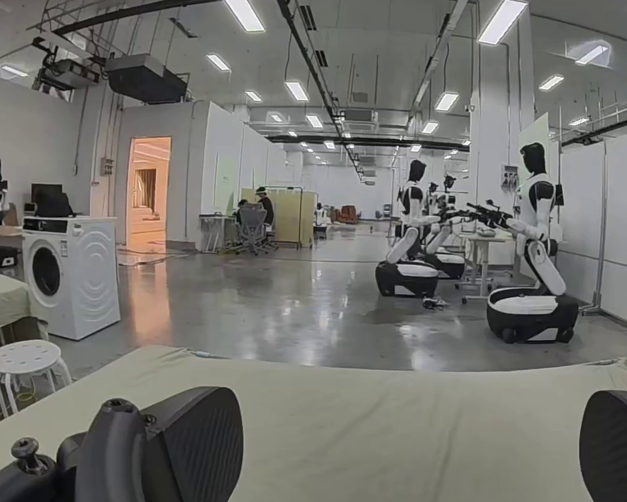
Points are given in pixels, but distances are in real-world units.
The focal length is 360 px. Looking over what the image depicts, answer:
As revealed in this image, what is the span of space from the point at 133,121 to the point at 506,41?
8003 millimetres

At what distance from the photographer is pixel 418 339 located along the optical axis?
2.654 metres

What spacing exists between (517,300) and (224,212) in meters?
6.842

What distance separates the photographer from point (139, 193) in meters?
7.634

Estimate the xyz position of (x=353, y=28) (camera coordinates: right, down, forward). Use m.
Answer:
(0.637, -4.840, 6.833)

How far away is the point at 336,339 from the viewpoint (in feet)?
9.095

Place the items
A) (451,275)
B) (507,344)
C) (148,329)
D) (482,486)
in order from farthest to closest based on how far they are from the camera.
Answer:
(451,275) → (148,329) → (507,344) → (482,486)

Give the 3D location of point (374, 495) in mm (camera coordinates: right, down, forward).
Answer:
(79, 431, 534)

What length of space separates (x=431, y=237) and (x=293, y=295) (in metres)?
2.405

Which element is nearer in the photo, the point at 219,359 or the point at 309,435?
the point at 309,435

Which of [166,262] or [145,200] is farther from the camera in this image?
[145,200]

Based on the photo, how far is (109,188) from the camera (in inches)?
286.20

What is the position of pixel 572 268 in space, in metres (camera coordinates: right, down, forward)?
(2.929, 0.249, 3.337)

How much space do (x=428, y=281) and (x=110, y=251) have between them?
3.173 meters

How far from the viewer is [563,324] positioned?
2.183 meters

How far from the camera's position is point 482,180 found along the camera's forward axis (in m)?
5.674

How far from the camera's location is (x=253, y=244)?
23.599 feet

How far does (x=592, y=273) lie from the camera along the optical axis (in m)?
2.920

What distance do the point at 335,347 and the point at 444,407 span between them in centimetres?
180.9

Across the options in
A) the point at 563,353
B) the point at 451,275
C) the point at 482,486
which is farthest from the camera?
the point at 451,275

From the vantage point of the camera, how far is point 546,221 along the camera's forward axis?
2182 mm

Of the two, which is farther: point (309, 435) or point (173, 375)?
point (173, 375)

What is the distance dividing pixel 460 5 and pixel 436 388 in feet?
18.337
